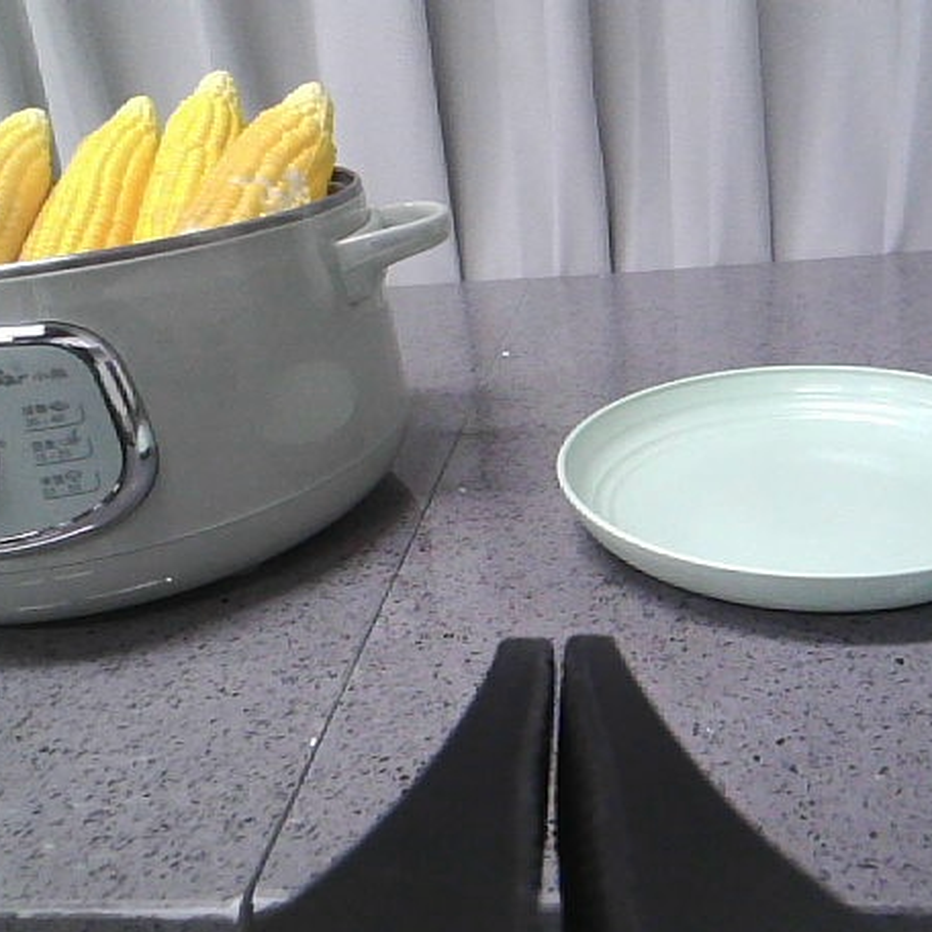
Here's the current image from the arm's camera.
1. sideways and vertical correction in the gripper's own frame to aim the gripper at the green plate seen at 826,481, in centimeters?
right: 11.3 centimeters, down: 8.8 centimeters
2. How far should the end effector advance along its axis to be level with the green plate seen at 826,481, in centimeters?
28.5 centimeters
